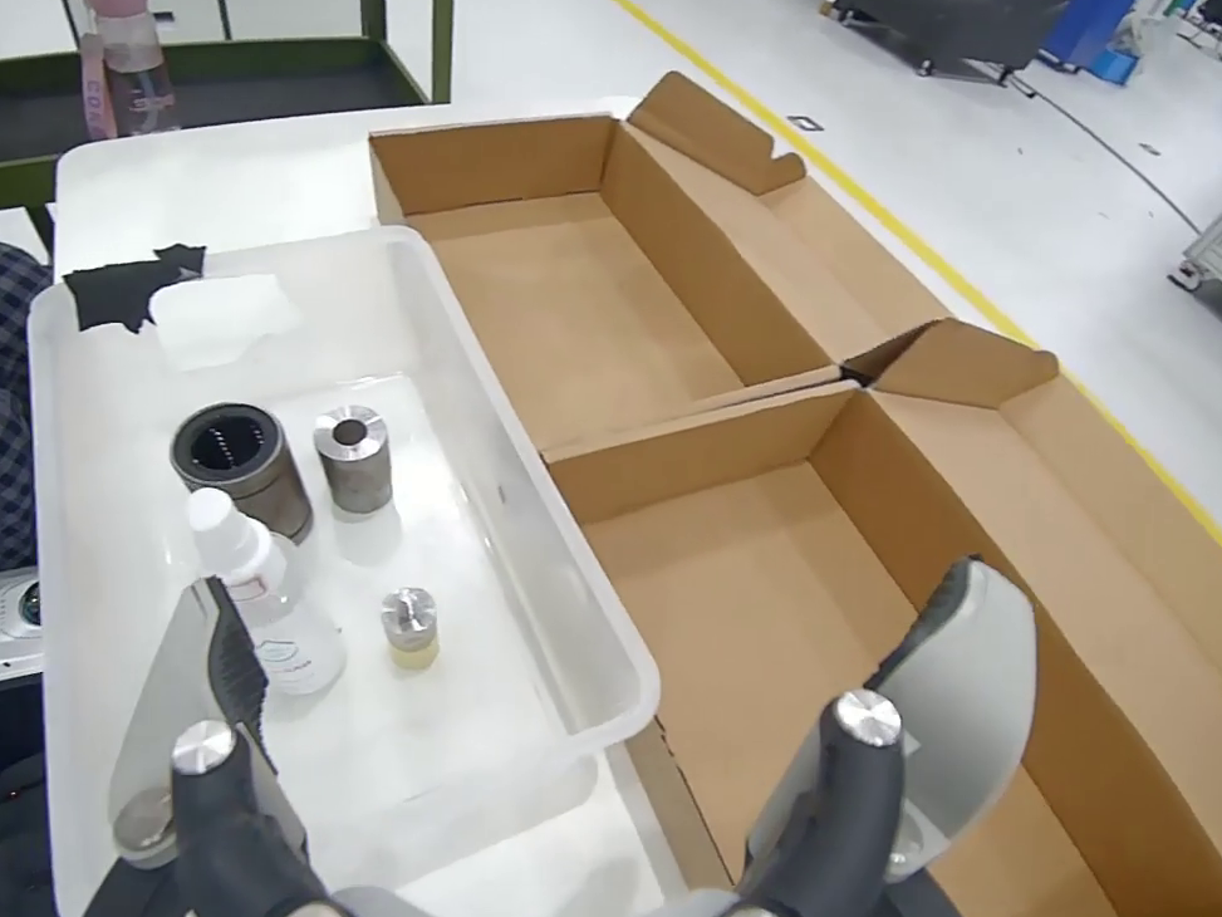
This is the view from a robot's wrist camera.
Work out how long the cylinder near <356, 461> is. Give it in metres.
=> 0.061 metres.
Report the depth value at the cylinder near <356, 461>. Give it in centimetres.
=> 31.2 centimetres.
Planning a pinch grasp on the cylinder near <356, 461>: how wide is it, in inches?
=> 1.4 inches.
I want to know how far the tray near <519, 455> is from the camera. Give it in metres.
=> 0.265 metres.
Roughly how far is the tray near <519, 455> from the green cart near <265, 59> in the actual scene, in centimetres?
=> 114.4 centimetres.
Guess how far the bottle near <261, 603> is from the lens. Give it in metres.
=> 0.223 metres.
